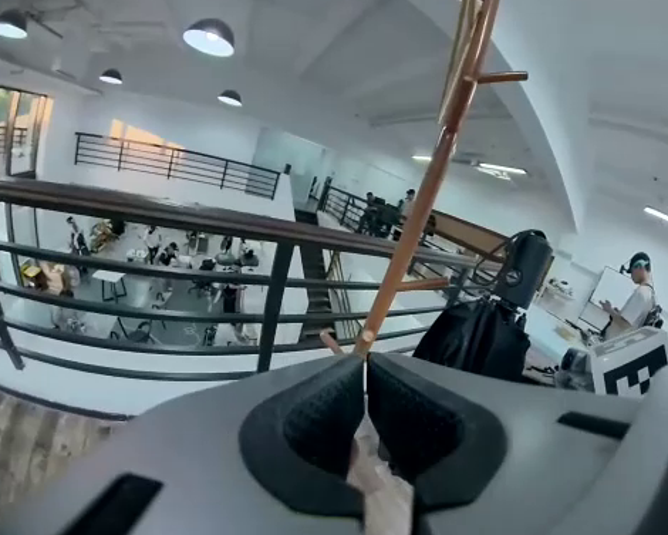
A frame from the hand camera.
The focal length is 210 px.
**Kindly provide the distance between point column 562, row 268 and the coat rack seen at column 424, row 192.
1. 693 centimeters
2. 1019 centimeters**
1.

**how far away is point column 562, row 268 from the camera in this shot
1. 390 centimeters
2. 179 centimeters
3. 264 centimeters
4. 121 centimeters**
1.

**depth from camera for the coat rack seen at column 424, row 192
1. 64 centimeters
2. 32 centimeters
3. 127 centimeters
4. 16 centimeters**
2.

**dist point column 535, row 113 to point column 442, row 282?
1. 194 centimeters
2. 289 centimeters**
1.

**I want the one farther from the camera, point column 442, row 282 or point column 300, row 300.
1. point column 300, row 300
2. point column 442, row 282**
1.

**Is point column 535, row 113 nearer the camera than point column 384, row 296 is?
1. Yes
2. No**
2.

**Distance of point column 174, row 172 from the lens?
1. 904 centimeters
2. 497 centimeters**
2.

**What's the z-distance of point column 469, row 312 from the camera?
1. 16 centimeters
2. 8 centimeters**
1.

